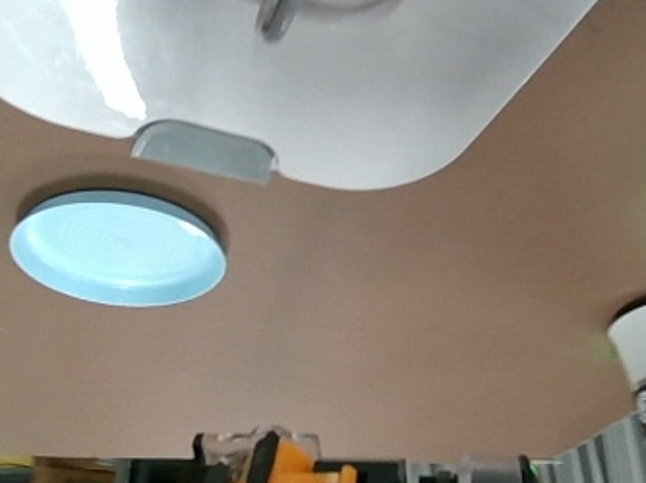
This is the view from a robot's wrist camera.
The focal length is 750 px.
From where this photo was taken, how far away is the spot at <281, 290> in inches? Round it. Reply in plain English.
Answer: Estimated at 31 inches.
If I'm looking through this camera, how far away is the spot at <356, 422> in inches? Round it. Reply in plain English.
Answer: It's roughly 45 inches from the lens.
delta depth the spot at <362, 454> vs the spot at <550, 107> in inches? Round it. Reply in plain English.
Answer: Depth difference is 29 inches.
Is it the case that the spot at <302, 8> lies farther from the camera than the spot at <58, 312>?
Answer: Nope.
